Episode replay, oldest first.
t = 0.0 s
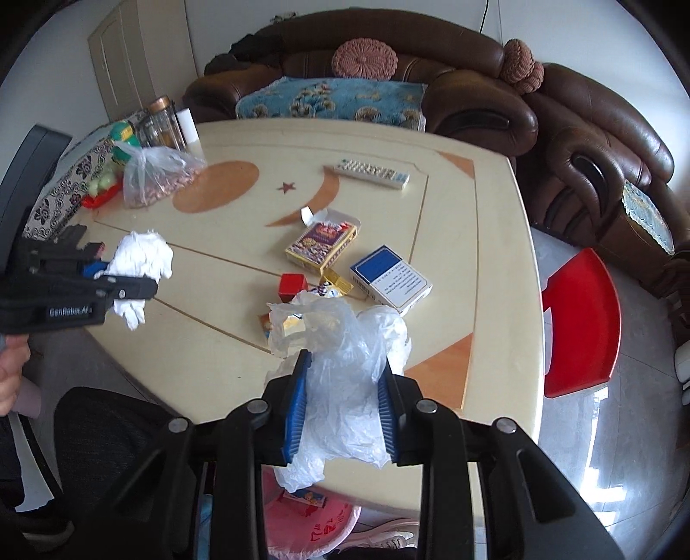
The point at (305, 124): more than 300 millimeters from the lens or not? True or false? true
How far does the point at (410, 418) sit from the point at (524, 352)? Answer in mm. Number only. 298
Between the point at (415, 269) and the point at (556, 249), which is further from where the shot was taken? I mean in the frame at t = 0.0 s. point at (556, 249)
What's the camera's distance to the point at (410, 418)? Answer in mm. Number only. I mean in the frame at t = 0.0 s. 72
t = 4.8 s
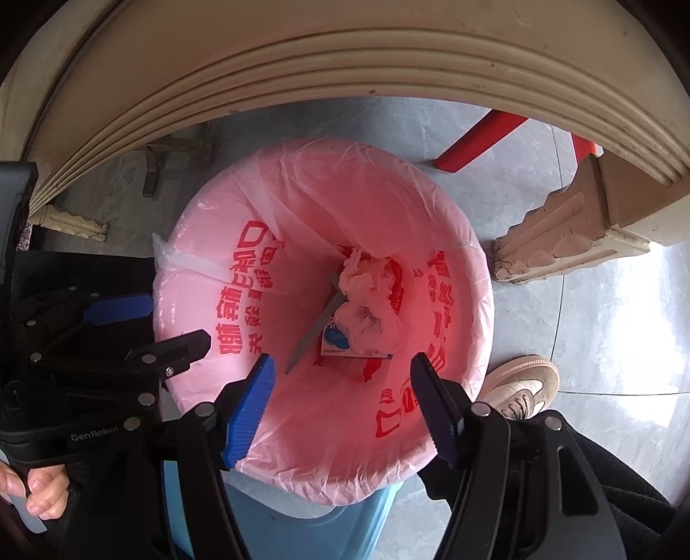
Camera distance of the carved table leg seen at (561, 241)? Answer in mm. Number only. 174
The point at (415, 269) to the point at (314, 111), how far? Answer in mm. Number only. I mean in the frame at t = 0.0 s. 1026
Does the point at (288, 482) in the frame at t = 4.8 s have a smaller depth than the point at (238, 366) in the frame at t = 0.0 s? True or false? true
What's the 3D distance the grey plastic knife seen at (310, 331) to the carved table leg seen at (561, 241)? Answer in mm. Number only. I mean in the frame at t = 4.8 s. 338
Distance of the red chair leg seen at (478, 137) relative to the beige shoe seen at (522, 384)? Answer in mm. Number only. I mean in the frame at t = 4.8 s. 351
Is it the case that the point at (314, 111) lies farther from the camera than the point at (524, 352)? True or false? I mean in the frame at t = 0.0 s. true
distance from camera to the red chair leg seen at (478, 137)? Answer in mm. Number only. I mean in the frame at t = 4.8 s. 291
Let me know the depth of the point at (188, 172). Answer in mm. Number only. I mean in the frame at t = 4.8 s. 556
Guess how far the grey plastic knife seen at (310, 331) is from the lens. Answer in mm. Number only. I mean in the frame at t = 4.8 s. 384
